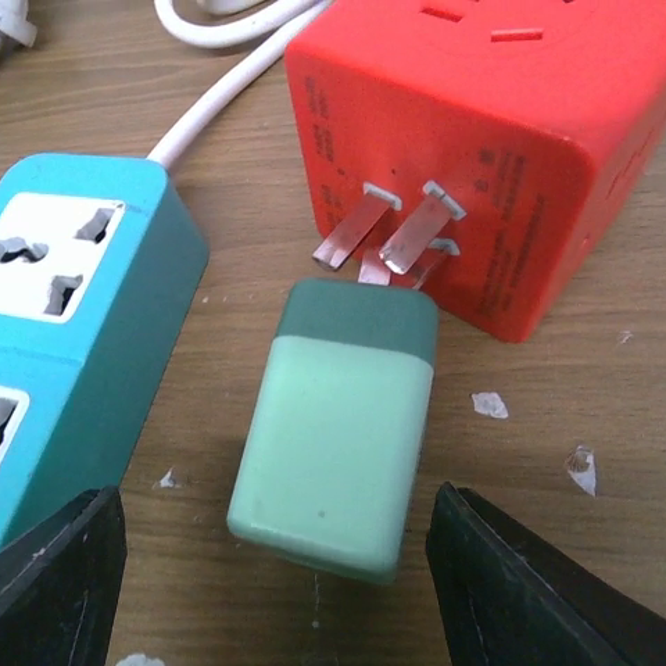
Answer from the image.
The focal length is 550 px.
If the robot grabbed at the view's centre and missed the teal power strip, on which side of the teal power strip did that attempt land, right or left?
right
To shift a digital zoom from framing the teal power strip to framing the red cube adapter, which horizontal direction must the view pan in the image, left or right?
right
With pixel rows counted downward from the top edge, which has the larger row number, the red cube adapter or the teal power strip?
the teal power strip
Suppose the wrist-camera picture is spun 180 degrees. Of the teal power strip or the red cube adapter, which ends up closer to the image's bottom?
the red cube adapter
